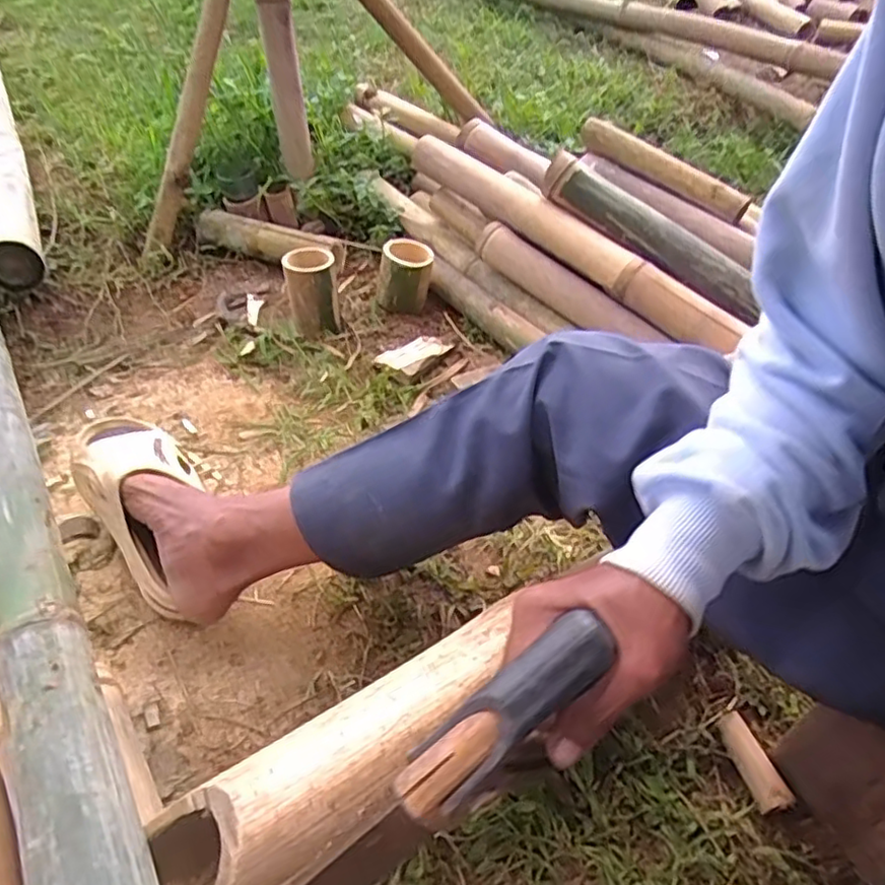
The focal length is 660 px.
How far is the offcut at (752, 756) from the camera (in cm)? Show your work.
Edges: (720, 717), (782, 811)
Actual size ~ 9.9 cm
Size in pixels = sqrt((782 - 720)**2 + (811 - 717)**2) = 113 px
Distance from the camera = focal length * actual size / size in pixels = 660 * 9.9 / 113 = 57.8 cm
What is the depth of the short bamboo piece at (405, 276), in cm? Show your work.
Edges: (404, 237), (404, 314)
Actual size ~ 12.7 cm
Size in pixels = 314 - 237 = 77 px
Distance from the camera = focal length * actual size / size in pixels = 660 * 12.7 / 77 = 108.9 cm
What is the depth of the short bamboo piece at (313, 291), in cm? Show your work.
Edges: (300, 247), (320, 335)
Actual size ~ 14.2 cm
Size in pixels = sqrt((320 - 300)**2 + (335 - 247)**2) = 90 px
Distance from the camera = focal length * actual size / size in pixels = 660 * 14.2 / 90 = 104.1 cm
